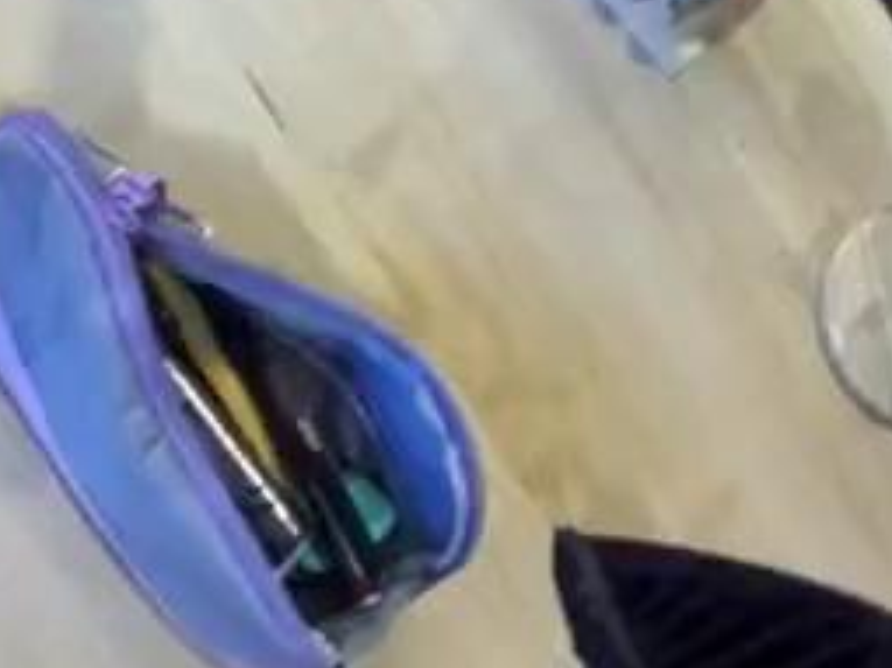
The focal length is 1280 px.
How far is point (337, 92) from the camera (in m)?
0.523
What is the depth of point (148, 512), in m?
0.395
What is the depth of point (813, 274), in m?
0.584
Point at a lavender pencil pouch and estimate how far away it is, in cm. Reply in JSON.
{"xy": [50, 225], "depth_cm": 40.1}
